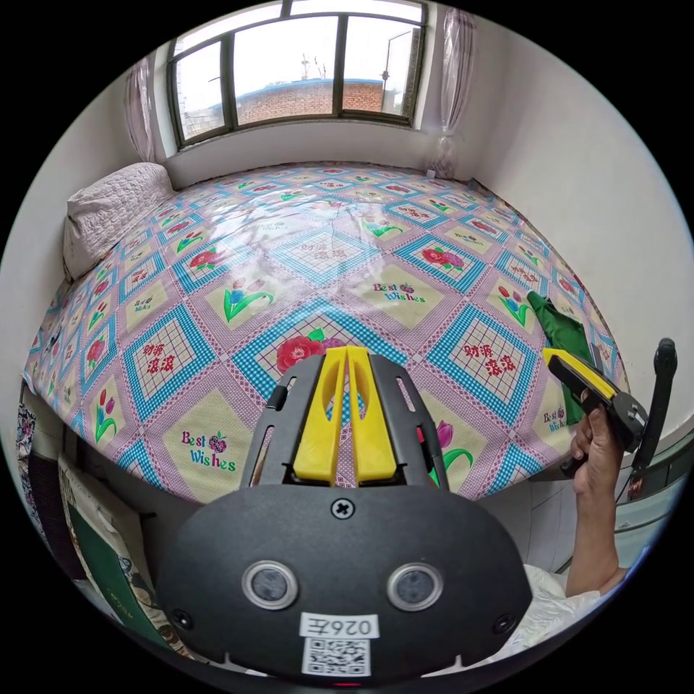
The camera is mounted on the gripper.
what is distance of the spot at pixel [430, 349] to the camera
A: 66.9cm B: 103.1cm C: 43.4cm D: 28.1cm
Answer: C
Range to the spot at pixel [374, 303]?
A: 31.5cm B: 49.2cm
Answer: B
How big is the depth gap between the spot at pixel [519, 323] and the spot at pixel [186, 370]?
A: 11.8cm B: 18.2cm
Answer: A
